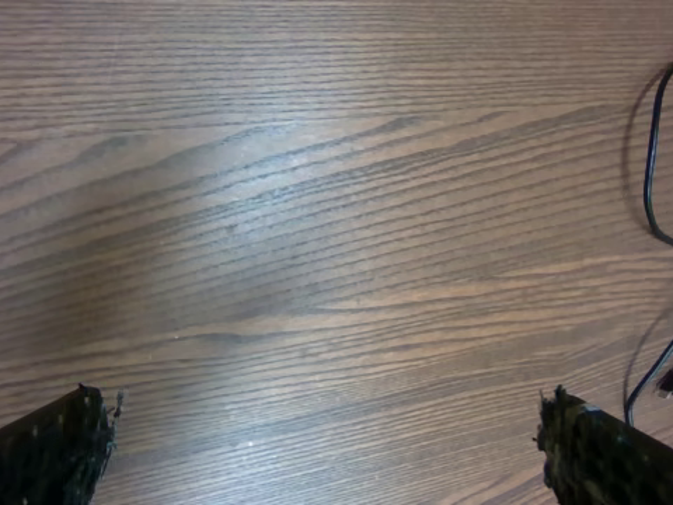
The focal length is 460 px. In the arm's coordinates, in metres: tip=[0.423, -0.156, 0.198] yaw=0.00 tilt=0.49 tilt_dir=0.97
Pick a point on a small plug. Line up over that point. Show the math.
Small plug: at (672, 380)
Spot straight below the gripper: (239, 286)
Offset right in the image ≈ 0.379 m
Offset up in the image ≈ -0.095 m
Image right, in the arm's axes = (cos(yaw), sin(yaw)) = (cos(0.00), sin(0.00)) = (1.000, 0.000)
Image up, in the arm's axes = (-sin(yaw), cos(yaw)) = (0.000, 1.000)
Move = offset right · image right + offset up · image up = 0.379 · (1.000, 0.000) + (-0.095) · (0.000, 1.000) = (0.379, -0.095) m
New position = tip + move = (0.423, -0.156) + (0.379, -0.095) = (0.802, -0.251) m
Length of the move = √(0.379² + (-0.095)²) = 0.391 m
Lined up before moving (within 0.02 m)? 0.391 ≥ 0.02, so no
